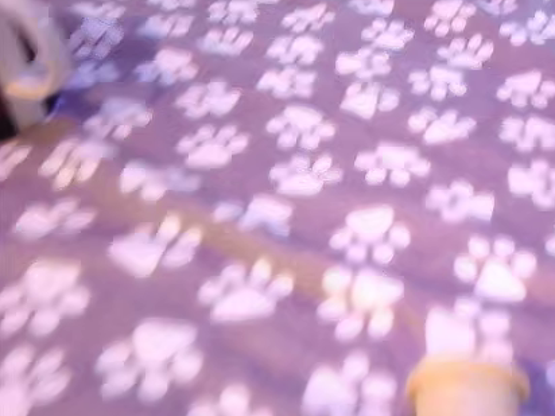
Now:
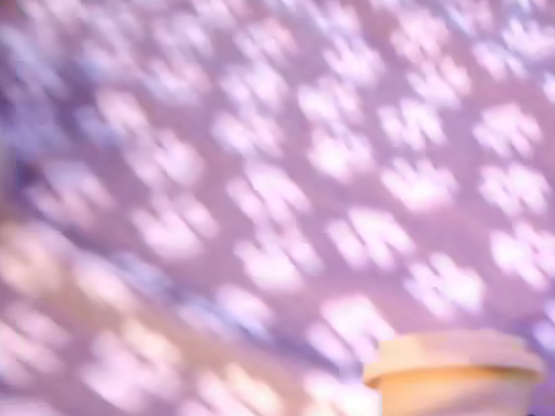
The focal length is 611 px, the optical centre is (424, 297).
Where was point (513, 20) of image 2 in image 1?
[538, 11]
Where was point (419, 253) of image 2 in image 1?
[439, 178]
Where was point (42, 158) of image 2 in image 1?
[104, 94]
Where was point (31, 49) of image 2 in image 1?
[101, 16]
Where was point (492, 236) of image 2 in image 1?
[509, 168]
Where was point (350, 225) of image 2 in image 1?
[377, 156]
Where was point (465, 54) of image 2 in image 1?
[492, 33]
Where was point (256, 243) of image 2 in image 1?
[289, 164]
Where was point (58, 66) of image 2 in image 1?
[124, 29]
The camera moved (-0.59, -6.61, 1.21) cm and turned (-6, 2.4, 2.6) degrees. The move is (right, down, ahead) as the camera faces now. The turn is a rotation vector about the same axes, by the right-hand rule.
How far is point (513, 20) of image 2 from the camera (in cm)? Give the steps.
Same point in image 1: (538, 11)
Lens distortion: small
With the camera's turn undone = (538, 11) rotated by (6, -2.4, -2.6) degrees = (502, -74)
Disparity in y = -74 − 20 = -94 px
Pixels from centre = -74 − 297 = -371 px
Depth = (focal length × move down − pixels from centre × move ahead) / disparity = (611 × (-6.61) − (-371) × 1.21) / (-94) = (-4038.71 − (-448.91)) / (-94) = -3589.8 / (-94) = 38.2 cm
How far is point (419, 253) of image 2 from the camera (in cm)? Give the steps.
Same point in image 1: (439, 178)
Lens distortion: small
With the camera's turn undone = (439, 178) rotated by (6, -2.4, -2.6) degrees = (406, 110)
Disparity in y = 110 − 253 = -143 px
Pixels from centre = 110 − 297 = -187 px
Depth = (focal length × move down − pixels from centre × move ahead) / disparity = (611 × (-6.61) − (-187) × 1.21) / (-143) = (-4038.71 − (-226.27)) / (-143) = -3812.44 / (-143) = 26.7 cm
